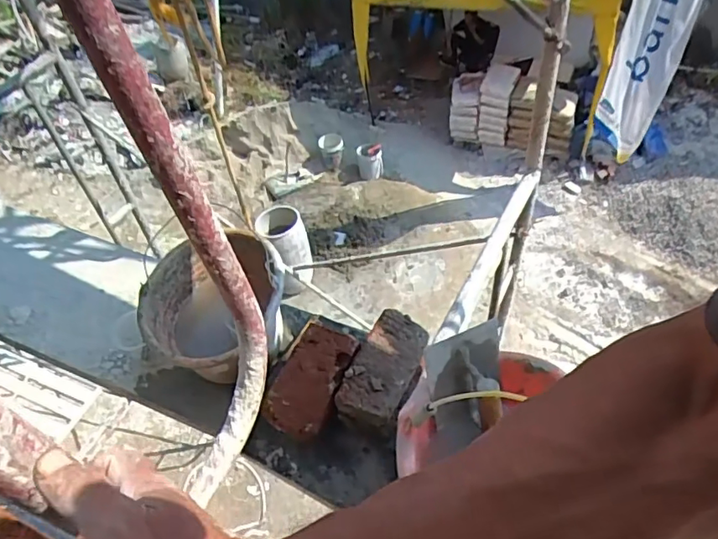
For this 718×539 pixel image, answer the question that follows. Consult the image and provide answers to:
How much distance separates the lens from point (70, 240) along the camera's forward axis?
130.6 cm

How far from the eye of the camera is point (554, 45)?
1166 millimetres

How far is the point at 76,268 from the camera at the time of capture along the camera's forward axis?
1268 mm

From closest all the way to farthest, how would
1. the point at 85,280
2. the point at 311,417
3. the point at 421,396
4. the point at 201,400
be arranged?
1. the point at 421,396
2. the point at 311,417
3. the point at 201,400
4. the point at 85,280

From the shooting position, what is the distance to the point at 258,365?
50.7 cm

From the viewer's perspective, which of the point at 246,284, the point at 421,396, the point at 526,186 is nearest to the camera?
the point at 246,284

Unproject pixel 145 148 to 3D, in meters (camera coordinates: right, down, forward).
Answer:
(-0.133, -0.076, 0.340)

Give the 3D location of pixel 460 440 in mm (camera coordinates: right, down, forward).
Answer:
(153, 256, 818)

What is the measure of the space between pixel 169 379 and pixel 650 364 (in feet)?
3.218

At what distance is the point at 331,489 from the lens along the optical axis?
0.889m

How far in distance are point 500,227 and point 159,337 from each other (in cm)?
88.8

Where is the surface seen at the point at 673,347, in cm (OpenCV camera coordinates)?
(14.1, 3.5, 24.3)

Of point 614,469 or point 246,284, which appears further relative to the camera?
point 246,284

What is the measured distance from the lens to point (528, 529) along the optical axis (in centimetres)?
23.8

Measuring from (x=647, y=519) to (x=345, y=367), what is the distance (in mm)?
704

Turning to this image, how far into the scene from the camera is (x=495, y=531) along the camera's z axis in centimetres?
24.0

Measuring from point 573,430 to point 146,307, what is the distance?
2.791 feet

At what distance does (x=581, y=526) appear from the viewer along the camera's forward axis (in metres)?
0.235

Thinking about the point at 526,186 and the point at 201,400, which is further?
the point at 526,186

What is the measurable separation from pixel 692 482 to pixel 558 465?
55mm

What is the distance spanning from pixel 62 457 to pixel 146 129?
0.616 ft

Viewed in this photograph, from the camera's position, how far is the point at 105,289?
124.3cm

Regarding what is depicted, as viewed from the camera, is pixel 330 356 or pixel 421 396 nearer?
pixel 421 396
